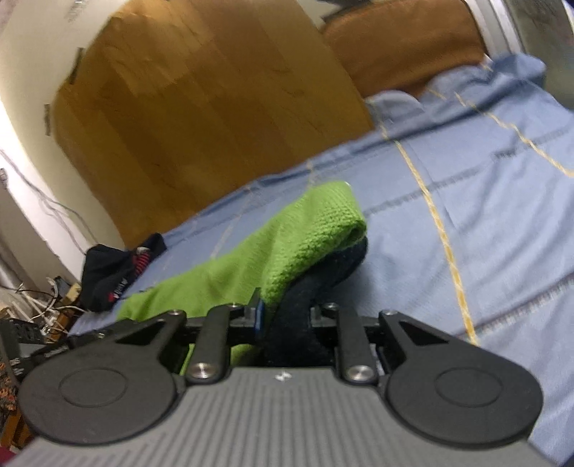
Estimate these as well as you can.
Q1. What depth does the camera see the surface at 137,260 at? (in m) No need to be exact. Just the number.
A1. 0.56

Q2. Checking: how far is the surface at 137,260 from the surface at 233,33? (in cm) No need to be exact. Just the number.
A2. 53

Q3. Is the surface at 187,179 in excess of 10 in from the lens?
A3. yes

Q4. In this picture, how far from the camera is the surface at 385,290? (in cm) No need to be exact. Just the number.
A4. 19

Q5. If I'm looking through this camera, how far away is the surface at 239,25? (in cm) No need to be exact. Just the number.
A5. 41

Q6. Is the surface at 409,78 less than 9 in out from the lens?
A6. no

